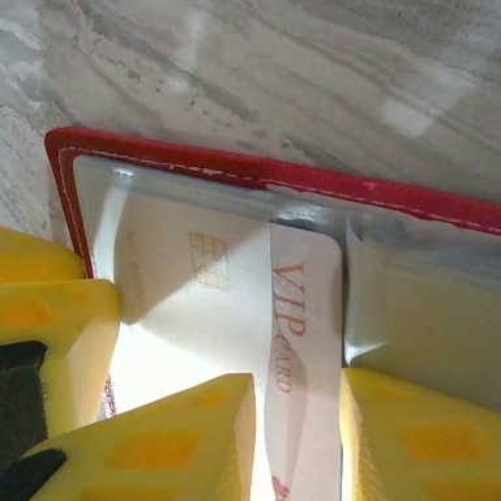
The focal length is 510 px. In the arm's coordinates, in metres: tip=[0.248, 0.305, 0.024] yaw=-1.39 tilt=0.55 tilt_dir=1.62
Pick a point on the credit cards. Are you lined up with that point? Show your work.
Credit cards: at (295, 305)
Where the gripper would land: (311, 380)
Offset right in the image ~ -0.003 m
Offset up in the image ~ 0.016 m
Image right, in the arm's axes = (cos(yaw), sin(yaw)) = (cos(-1.39), sin(-1.39)) = (0.180, -0.984)
Image up, in the arm's axes = (-sin(yaw), cos(yaw)) = (0.984, 0.180)
Move = offset right * image right + offset up * image up = -0.003 * (0.180, -0.984) + 0.016 * (0.984, 0.180) = (0.015, 0.006) m
Target = tip + move = (0.248, 0.305) + (0.015, 0.006) = (0.263, 0.311) m
Length of the move = sqrt(0.015**2 + 0.006**2) = 0.016 m
Lined up (within 0.02 m)? 0.016 < 0.02, so yes
